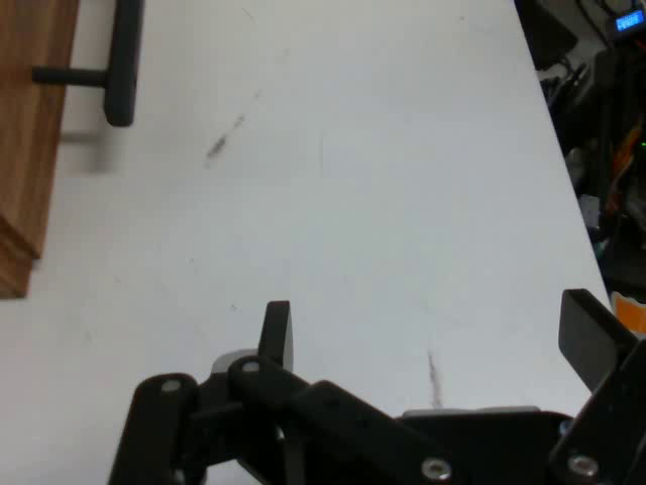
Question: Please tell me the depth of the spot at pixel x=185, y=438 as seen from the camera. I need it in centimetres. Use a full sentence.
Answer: The distance between the camera and the spot at pixel x=185, y=438 comes out to 12.2 centimetres.

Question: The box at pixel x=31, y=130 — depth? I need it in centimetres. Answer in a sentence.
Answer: Measured from the camera, the box at pixel x=31, y=130 is 33.9 centimetres away.

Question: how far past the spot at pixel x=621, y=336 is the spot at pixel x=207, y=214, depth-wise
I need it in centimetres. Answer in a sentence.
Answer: The depth gap between the spot at pixel x=621, y=336 and the farther spot at pixel x=207, y=214 is 23.5 centimetres.

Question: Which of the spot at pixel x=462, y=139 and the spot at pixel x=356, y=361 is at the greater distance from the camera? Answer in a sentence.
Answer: Of the spot at pixel x=462, y=139 and the spot at pixel x=356, y=361, the one farther from the camera is the spot at pixel x=462, y=139.

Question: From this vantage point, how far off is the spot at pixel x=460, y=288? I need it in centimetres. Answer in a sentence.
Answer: Measured from the camera, the spot at pixel x=460, y=288 is 38.1 centimetres away.

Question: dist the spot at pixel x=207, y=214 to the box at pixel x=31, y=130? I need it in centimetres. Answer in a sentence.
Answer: The direct distance between the spot at pixel x=207, y=214 and the box at pixel x=31, y=130 works out to 10.8 centimetres.

